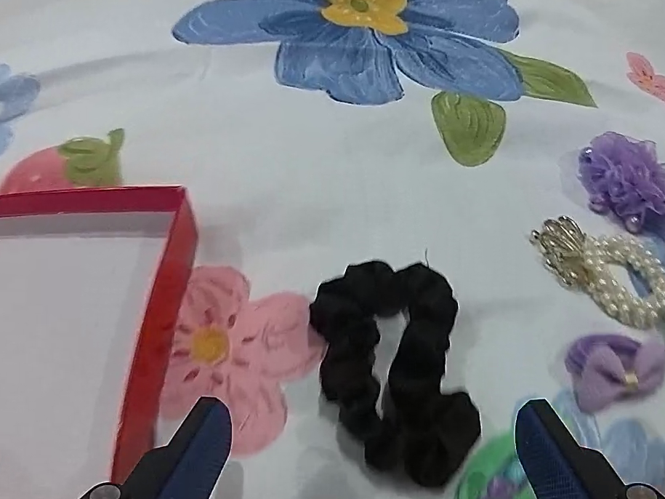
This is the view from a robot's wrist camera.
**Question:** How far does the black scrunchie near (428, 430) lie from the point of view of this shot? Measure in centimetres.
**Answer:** The estimated depth of the black scrunchie near (428, 430) from the camera is 14.6 cm.

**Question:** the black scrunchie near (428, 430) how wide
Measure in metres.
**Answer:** The breadth of the black scrunchie near (428, 430) is about 0.044 m.

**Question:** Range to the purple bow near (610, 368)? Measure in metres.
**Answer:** In camera coordinates, the purple bow near (610, 368) has a depth of 0.170 m.

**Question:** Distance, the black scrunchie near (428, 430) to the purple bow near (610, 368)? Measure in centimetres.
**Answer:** Measured point to point, the black scrunchie near (428, 430) and the purple bow near (610, 368) are 8.7 cm apart.

